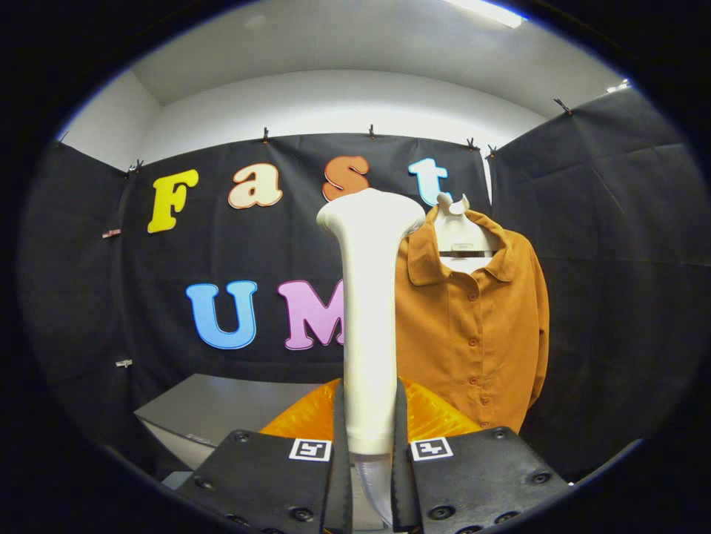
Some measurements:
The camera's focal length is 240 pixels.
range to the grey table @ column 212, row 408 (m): 0.389
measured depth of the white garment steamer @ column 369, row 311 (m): 0.134
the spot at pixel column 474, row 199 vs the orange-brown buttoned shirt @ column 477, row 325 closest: orange-brown buttoned shirt @ column 477, row 325
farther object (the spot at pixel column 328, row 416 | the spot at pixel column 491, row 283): spot at pixel column 491, row 283
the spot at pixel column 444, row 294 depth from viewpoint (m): 0.412
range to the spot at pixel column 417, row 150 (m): 1.063
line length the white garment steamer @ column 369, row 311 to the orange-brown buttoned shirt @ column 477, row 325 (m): 0.356
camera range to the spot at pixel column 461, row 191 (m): 1.086
